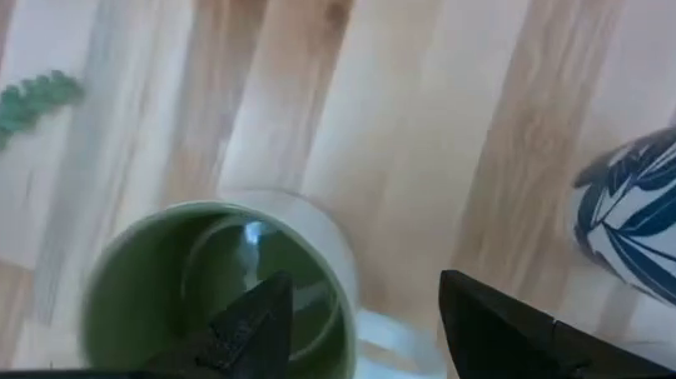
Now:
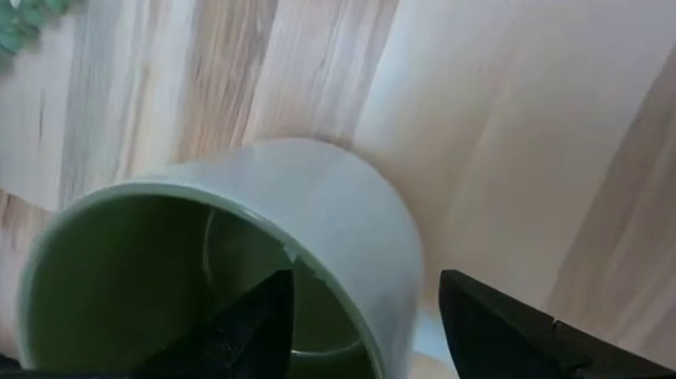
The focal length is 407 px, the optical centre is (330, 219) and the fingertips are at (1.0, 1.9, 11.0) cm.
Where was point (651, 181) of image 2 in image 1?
[491, 212]
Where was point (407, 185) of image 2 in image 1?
[343, 224]
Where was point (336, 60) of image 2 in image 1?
[286, 136]
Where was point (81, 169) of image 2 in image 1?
[64, 228]
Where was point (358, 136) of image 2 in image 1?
[304, 189]
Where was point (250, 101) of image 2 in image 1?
[220, 168]
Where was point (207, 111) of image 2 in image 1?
[184, 176]
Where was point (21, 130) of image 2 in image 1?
[6, 198]
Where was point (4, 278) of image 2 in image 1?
out of view
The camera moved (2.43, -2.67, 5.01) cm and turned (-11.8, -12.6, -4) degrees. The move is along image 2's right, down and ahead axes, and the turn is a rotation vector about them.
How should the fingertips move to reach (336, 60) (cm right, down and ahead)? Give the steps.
In image 1: (286, 136)
Lens distortion: small
With the camera's turn undone = (286, 136) rotated by (11.8, 12.6, 4) degrees = (386, 43)
Shift in x = 386 - 336 = 50 px
Pixels from centre = 386 - 330 = 56 px
Depth = (focal length * move right - pixels from centre * move ahead) / shift = (407 * 2.43 - 56 * 5.01) / 50 = (989.01 - 280.56) / 50 = 708.45 / 50 = 14.2 cm
Right of the camera = (x - centre x) * depth / focal length = (336 - 330) * 14.2 / 407 = 0.2 cm
Down from the camera = (y - centre y) * depth / focal length = (60 - 219) * 14.2 / 407 = -5.5 cm
From the fingertips = (right, down, depth) - fingertips = (0.2, -5.5, 14.2) - (1.0, 1.9, 11.0) = (-0.8, -7.4, 3.2) cm
Between the fingers? no
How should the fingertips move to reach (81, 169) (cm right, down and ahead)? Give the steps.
In image 1: (64, 228)
Lens distortion: small
With the camera's turn undone = (64, 228) rotated by (11.8, 12.6, 4) degrees = (176, 132)
Shift in x = 176 - 81 = 95 px
Pixels from centre = 176 - 330 = -154 px
Depth = (focal length * move right - pixels from centre * move ahead) / shift = (407 * 2.43 - (-154) * 5.01) / 95 = (989.01 - (-771.54)) / 95 = 1760.55 / 95 = 18.5 cm
Right of the camera = (x - centre x) * depth / focal length = (81 - 330) * 18.5 / 407 = -11.3 cm
Down from the camera = (y - centre y) * depth / focal length = (169 - 219) * 18.5 / 407 = -2.3 cm
From the fingertips = (right, down, depth) - fingertips = (-11.3, -2.3, 18.5) - (1.0, 1.9, 11.0) = (-12.3, -4.2, 7.5) cm
Between the fingers? no
